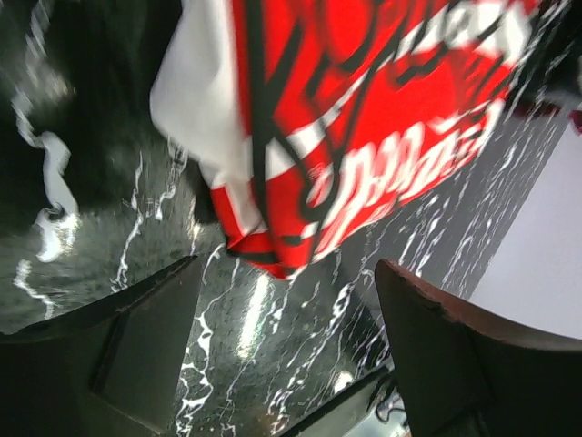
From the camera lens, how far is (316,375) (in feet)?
1.33

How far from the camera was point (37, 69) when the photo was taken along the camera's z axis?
114mm

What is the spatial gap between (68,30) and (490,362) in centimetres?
15.1

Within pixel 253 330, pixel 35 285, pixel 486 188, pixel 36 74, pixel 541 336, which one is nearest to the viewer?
pixel 541 336

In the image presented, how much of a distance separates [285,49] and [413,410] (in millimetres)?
126

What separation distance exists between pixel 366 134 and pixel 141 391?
141 mm

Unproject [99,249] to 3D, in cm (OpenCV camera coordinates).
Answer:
(-8.6, 1.3, 15.7)

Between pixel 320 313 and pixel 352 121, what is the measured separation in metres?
0.22

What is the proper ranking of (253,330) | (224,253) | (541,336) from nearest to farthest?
(541,336), (224,253), (253,330)

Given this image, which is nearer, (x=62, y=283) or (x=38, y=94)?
(x=38, y=94)

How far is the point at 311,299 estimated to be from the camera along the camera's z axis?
31.0 cm

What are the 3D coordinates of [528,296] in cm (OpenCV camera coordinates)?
(52.6, 16.5, 78.0)

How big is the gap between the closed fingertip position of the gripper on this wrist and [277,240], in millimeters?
19

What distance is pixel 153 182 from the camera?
0.523ft

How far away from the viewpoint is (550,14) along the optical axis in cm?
36.4

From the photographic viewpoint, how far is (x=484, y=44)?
0.22m

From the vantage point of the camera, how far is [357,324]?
0.41 metres

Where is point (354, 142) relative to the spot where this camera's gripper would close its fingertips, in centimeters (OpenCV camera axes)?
(3.1, -5.6, 1.7)

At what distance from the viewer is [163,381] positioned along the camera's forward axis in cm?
10.5

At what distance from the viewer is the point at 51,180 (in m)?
0.13

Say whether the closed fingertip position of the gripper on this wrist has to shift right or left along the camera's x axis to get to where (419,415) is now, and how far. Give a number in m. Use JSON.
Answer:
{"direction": "right", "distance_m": 0.039}

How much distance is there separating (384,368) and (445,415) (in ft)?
1.82

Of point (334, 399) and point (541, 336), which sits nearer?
point (541, 336)

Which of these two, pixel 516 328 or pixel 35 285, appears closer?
pixel 516 328

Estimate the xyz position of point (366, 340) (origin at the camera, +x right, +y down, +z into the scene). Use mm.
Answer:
(98, 156, 463)

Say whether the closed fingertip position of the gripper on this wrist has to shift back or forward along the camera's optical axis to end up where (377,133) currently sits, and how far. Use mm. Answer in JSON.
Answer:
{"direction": "forward", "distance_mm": 31}

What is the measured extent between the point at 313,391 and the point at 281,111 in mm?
378
